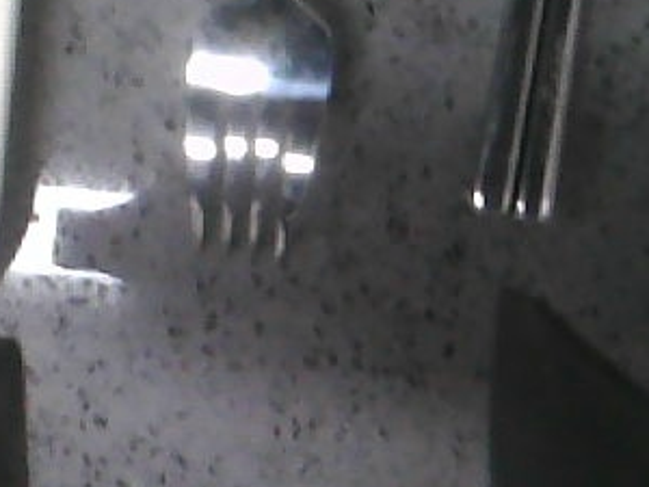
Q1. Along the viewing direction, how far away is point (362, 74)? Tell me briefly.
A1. That's 19.2 centimetres.

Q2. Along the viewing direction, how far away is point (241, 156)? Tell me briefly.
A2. That's 19.3 centimetres.

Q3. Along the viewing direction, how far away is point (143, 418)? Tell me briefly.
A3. That's 20.2 centimetres.

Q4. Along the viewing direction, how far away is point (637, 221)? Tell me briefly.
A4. That's 19.8 centimetres.

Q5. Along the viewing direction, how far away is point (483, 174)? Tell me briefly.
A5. That's 19.5 centimetres.

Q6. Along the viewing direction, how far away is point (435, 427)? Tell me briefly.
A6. That's 20.4 centimetres.

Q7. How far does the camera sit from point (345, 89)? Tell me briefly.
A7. Close to 19.2 centimetres.

